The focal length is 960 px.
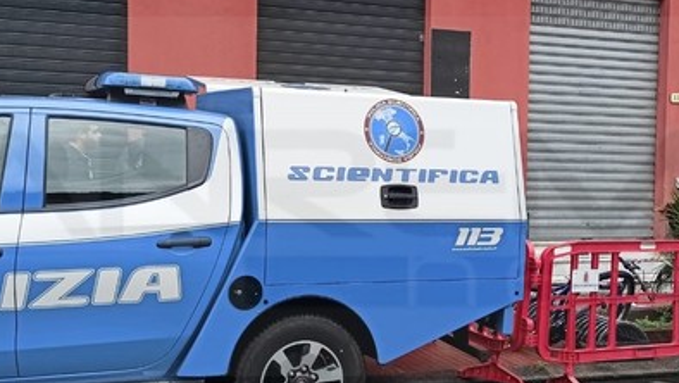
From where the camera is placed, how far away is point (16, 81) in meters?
9.76

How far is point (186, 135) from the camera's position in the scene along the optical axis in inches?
211

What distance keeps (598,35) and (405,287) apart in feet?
25.3

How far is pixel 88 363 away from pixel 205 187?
1.12 m

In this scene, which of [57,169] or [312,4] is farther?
[312,4]

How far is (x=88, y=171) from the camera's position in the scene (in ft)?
16.9

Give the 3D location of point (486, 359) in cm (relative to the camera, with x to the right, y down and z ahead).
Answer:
(113, 128, 729)

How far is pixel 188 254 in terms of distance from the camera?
5.20 metres

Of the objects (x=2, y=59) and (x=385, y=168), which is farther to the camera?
(x=2, y=59)

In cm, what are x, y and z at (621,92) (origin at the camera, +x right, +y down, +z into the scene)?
(370, -130, 1251)

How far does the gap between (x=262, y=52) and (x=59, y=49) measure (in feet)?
7.13

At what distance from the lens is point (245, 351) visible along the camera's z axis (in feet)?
17.6

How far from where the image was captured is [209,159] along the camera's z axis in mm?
5357

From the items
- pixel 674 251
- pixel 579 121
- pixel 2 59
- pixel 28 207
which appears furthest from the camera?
pixel 579 121

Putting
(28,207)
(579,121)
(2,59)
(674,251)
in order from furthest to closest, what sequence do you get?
(579,121)
(2,59)
(674,251)
(28,207)

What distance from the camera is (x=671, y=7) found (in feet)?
40.7

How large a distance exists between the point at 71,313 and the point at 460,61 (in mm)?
7249

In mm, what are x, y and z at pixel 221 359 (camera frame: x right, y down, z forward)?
(-652, 929, 5294)

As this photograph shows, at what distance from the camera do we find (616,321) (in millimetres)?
7194

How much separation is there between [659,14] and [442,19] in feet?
11.0

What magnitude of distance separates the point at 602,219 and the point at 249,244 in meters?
8.12

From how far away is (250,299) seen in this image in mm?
5342

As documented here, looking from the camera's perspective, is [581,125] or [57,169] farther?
[581,125]
